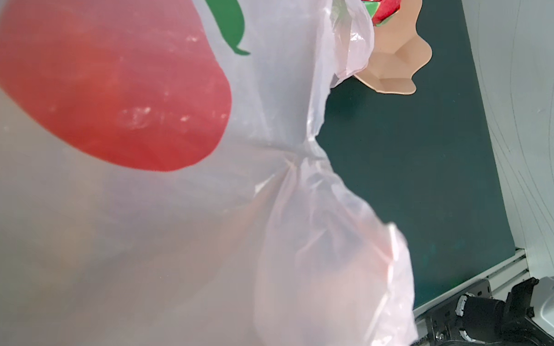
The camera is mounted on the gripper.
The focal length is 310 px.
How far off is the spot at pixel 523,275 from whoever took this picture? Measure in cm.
61.7 cm.
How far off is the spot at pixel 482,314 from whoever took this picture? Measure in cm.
42.1 cm.
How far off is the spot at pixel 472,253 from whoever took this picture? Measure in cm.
53.0 cm.
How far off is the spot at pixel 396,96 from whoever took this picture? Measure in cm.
48.1 cm.
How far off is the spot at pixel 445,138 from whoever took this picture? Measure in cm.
54.1 cm.
